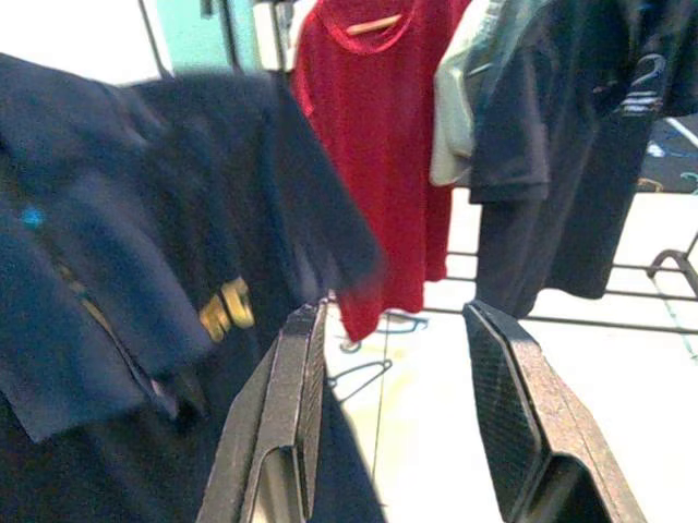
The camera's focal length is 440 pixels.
(1) Please report the distance between the lens and pixel (368, 353). In centimeters, please.
Solution: Approx. 104.1 centimetres
(2) Is pixel (212, 489) more remote from the camera than pixel (464, 47)? Answer yes or no.
Solution: No
(3) Using depth, how far is pixel (576, 463) from pixel (538, 417) (centimeters)?
Solution: Approx. 0.8 centimetres
